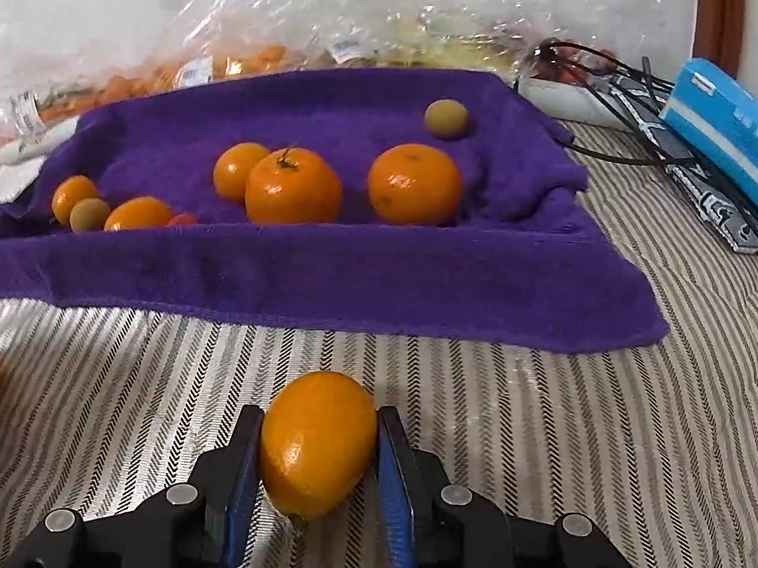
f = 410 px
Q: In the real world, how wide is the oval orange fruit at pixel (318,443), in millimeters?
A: about 30 mm
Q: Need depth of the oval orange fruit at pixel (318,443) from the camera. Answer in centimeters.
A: about 10 cm
